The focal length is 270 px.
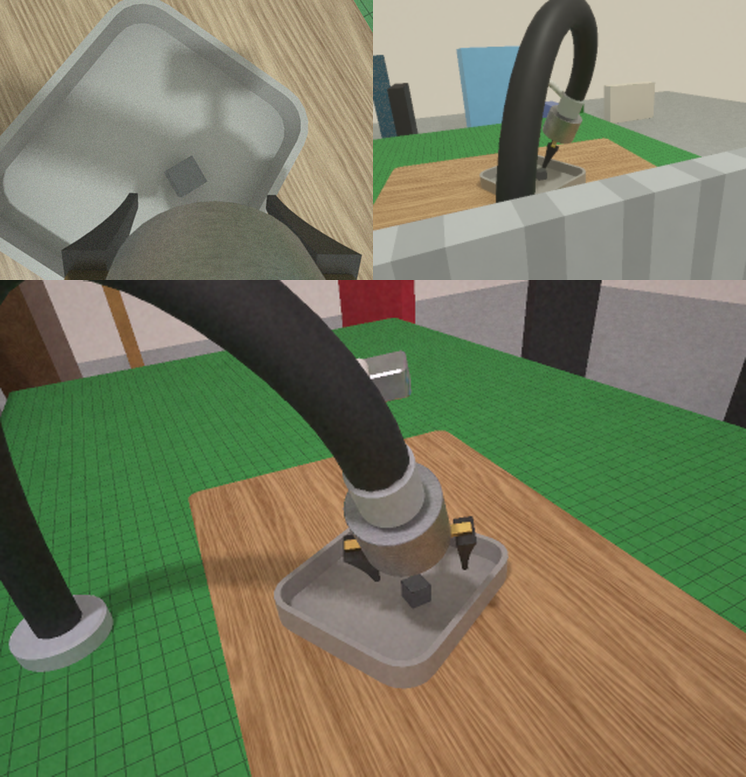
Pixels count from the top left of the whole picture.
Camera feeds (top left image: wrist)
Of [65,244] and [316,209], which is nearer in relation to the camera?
[65,244]

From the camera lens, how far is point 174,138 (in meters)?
0.225

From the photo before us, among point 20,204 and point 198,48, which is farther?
point 198,48

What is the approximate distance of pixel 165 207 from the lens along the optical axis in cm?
21.4

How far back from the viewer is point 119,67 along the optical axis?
227 mm

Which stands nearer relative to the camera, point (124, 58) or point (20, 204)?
point (20, 204)

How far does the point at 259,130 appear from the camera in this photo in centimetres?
23.8

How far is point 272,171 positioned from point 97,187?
13.9cm

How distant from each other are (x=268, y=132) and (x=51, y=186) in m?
0.182

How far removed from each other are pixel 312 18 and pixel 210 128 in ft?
0.522

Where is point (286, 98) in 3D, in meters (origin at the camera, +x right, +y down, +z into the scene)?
(0.082, -0.034, 0.220)

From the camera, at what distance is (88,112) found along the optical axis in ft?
0.711

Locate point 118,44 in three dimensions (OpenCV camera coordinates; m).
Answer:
(-0.058, -0.081, 0.230)

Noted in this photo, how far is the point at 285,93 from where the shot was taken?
219 millimetres

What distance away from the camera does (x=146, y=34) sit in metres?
0.236

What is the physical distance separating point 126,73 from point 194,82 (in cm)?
5.9

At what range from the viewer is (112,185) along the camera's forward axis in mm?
210
